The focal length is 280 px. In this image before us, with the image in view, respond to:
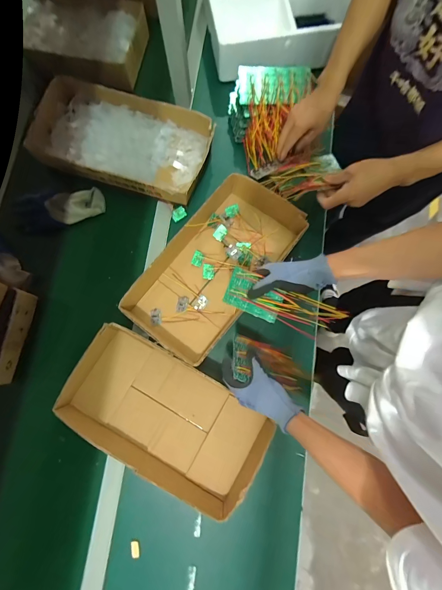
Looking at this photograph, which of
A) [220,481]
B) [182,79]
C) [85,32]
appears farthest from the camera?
[85,32]

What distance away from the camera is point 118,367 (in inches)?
28.49

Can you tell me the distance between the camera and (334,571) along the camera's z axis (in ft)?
4.047

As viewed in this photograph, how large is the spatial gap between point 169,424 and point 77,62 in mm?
965

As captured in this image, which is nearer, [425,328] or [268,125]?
[425,328]

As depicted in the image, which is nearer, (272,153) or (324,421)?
(272,153)

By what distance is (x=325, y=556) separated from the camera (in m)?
1.249

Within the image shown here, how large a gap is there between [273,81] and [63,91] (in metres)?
0.542

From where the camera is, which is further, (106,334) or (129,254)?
(129,254)

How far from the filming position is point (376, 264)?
42.5 cm

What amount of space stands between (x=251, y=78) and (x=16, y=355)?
84.4cm

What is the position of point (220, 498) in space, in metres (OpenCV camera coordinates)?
(0.000, 0.427, 0.598)

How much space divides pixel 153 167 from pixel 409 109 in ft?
1.884

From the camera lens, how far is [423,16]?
1.508 feet

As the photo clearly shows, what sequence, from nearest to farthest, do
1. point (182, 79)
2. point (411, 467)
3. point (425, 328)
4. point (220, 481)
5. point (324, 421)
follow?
point (411, 467) → point (425, 328) → point (220, 481) → point (182, 79) → point (324, 421)

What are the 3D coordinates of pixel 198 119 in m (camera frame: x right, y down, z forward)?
(-0.057, -0.441, 0.714)

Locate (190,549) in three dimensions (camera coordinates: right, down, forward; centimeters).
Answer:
(-6.8, 56.6, 63.2)

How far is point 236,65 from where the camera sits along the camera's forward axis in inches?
29.06

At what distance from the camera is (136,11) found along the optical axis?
0.796m

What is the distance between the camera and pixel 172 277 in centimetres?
69.6

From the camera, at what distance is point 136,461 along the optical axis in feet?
1.885

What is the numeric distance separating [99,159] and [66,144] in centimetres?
9.5

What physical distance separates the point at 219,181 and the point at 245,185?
0.097 meters
